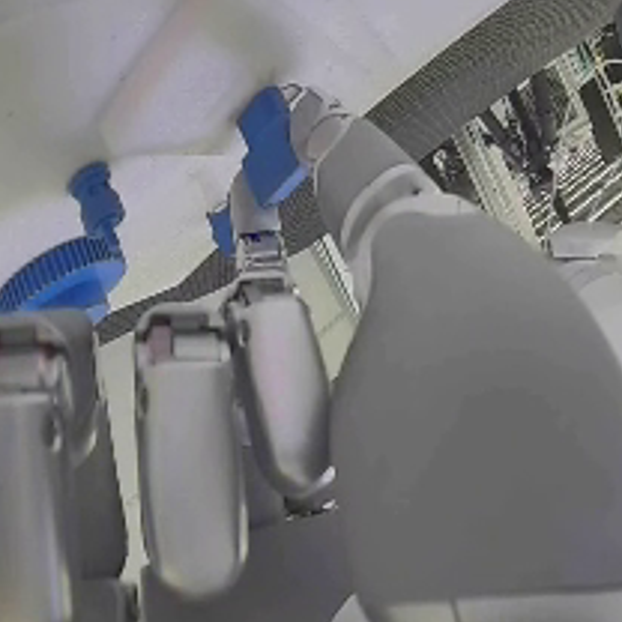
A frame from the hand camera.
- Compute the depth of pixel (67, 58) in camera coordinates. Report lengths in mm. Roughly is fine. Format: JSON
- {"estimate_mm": 72}
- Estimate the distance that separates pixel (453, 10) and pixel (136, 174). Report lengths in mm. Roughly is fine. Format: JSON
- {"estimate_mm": 146}
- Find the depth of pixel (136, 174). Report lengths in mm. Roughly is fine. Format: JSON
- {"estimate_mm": 137}
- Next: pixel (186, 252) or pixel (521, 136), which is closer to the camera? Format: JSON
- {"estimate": "pixel (186, 252)"}
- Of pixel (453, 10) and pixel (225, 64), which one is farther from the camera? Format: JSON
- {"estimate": "pixel (453, 10)"}
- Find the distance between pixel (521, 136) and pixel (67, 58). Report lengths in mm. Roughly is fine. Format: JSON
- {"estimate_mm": 766}
